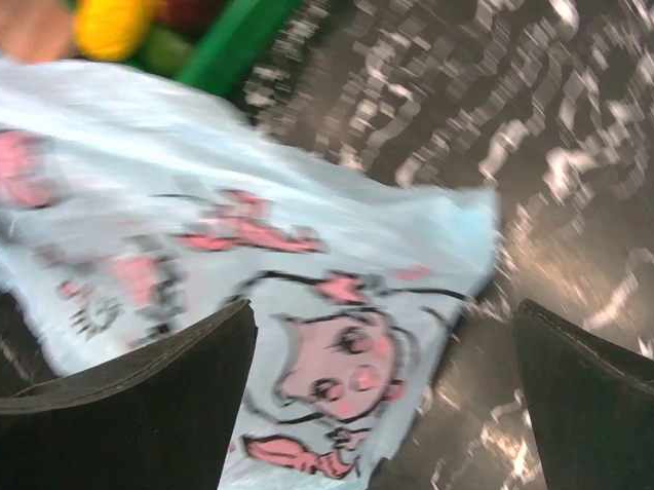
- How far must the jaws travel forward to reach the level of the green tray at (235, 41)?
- Approx. 0.344 m
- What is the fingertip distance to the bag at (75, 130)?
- Approx. 0.194 m
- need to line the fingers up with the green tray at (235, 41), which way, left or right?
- Left
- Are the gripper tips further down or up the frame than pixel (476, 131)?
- Down
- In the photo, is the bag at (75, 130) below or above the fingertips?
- Above
